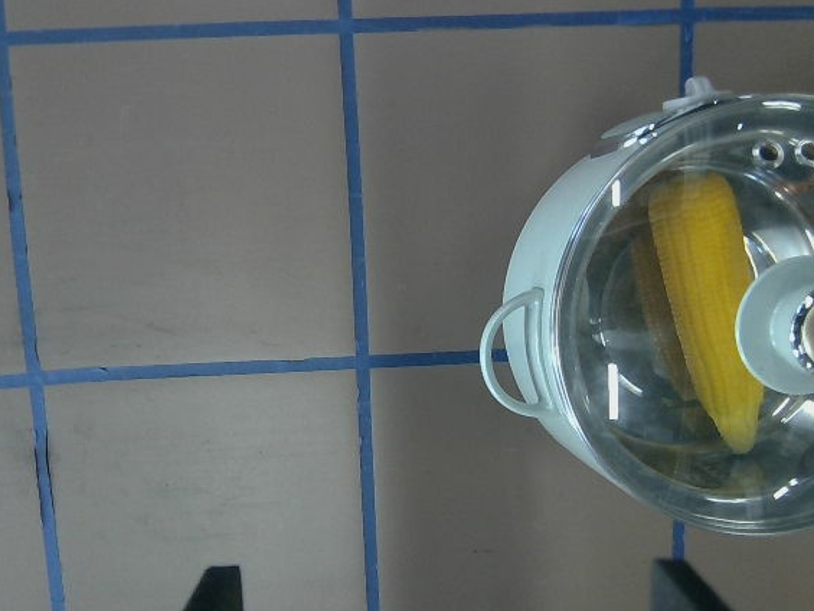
Prompt: my fingertips and the lid: how far apart in inches?
Response: 12.3

Prompt: Can you confirm the corn at (x=693, y=212) lies to the right of the end effector? True or false?
Response: true

